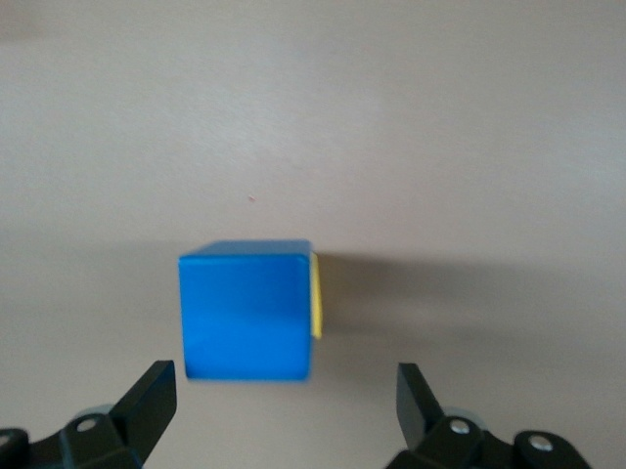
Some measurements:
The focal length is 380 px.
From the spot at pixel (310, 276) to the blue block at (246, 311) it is 0.028 m.
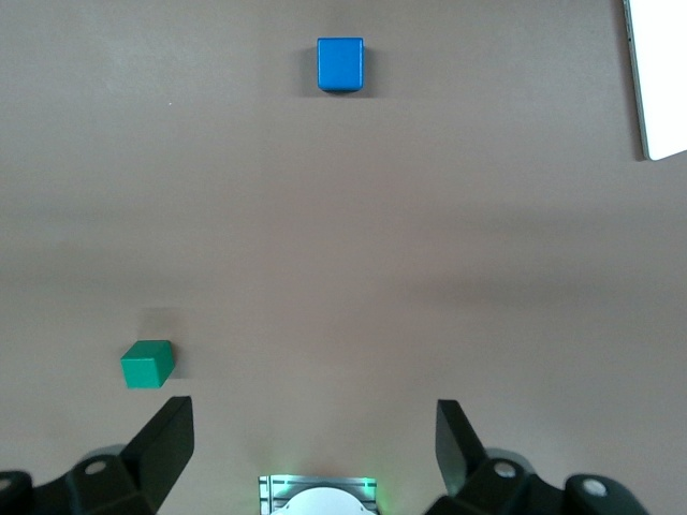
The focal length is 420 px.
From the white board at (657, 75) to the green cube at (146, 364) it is 0.741 m.
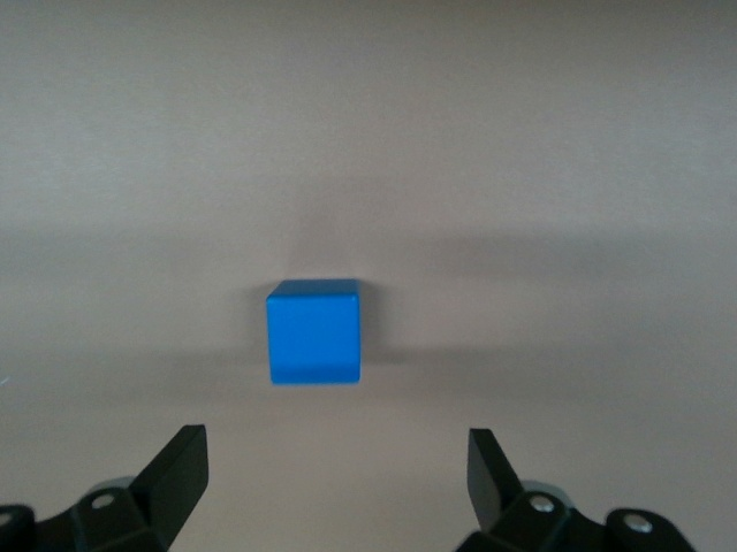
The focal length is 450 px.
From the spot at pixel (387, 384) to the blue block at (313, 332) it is 0.083 m.
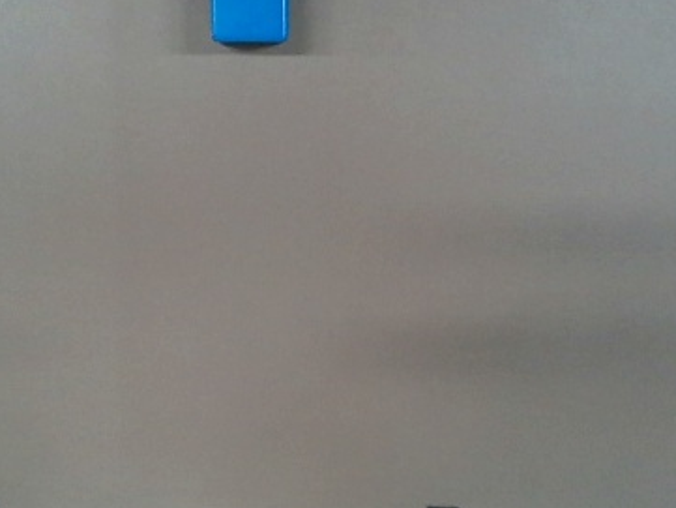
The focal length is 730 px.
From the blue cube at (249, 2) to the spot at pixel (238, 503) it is 0.398 m.
